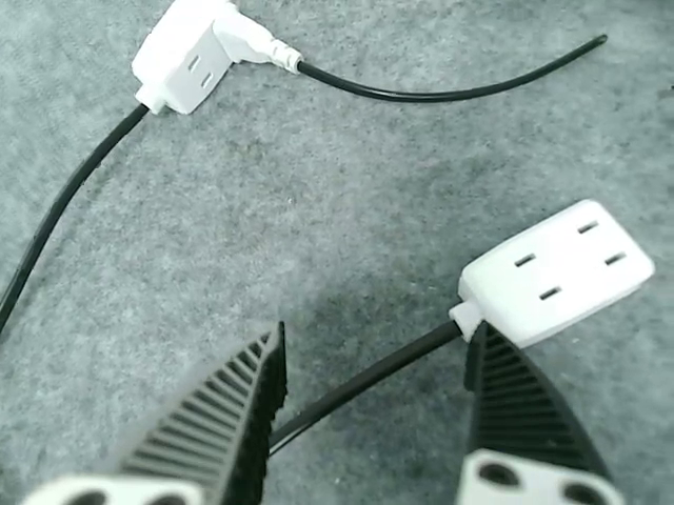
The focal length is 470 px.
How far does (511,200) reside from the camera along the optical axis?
0.153 metres

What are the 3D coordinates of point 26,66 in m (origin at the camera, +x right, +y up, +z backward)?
(-0.141, 0.086, -0.217)

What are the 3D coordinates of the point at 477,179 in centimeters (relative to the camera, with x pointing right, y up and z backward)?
(4.7, 2.5, -15.8)

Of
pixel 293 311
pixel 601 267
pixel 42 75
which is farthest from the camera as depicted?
pixel 42 75

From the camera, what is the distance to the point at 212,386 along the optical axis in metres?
0.101

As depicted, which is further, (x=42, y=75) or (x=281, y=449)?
(x=42, y=75)

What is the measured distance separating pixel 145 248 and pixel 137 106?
0.192ft

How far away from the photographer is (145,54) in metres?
0.179

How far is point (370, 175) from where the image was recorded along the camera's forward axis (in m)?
0.165

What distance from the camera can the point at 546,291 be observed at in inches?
5.20

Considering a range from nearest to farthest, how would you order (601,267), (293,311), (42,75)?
(601,267) < (293,311) < (42,75)

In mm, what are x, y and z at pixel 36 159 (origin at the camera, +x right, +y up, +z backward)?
(-126, 40, -202)

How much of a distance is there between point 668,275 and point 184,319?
152mm

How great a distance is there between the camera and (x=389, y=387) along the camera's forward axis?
146mm

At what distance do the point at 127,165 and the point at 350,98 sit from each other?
9.2cm

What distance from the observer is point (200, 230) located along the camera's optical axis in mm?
174

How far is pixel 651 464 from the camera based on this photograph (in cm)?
12.6

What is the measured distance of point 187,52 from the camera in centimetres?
17.8

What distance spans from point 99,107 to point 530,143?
0.171 meters

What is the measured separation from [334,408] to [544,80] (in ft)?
0.421

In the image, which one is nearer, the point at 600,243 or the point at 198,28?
the point at 600,243

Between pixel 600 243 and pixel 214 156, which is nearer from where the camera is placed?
pixel 600 243

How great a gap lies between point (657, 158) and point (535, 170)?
3.5 cm
